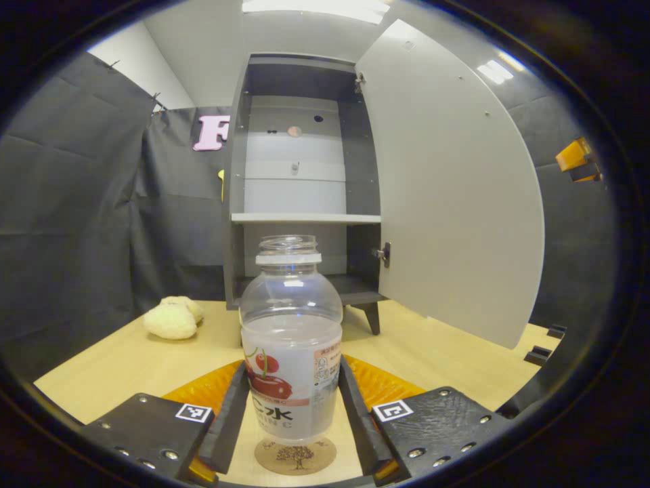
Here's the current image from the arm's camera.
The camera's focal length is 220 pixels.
Q1. What's the distance from my viewpoint to pixel (x=153, y=255)?
A1. 829 mm

Q2. What's the distance from my viewpoint to pixel (x=167, y=215)?
A2. 879 mm

Q3. What's the distance from my viewpoint to pixel (x=115, y=268)?
A3. 661 mm

Q4. What's the distance from my viewpoint to pixel (x=221, y=397)?
A4. 75 mm

Q5. What's the distance from my viewpoint to pixel (x=171, y=251)?
A5. 888 mm

Q6. What's the distance from my viewpoint to pixel (x=160, y=371)?
A6. 225 mm

Q7. What's the camera's distance to pixel (x=414, y=320)?
A7. 518 mm

